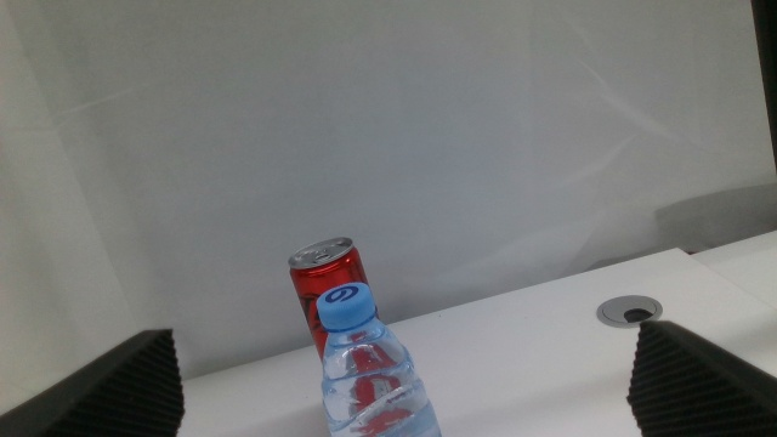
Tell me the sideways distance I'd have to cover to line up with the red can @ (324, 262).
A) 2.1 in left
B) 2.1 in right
A)
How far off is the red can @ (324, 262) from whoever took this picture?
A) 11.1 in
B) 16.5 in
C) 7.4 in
B)
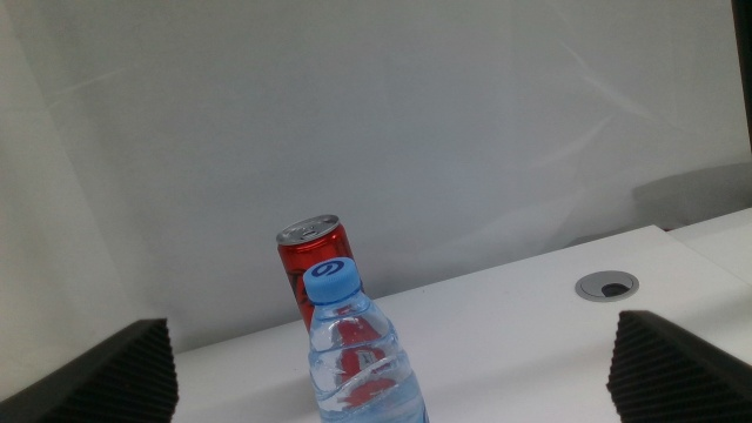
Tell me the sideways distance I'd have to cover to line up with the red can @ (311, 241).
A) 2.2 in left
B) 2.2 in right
A)
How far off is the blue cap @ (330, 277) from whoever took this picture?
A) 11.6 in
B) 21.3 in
A)
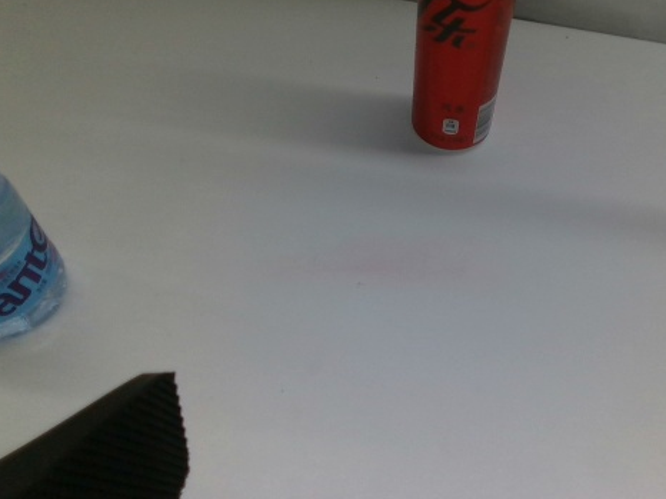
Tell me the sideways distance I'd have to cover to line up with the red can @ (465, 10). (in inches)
0.5 in right.
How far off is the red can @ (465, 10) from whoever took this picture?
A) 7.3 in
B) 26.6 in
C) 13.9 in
C)
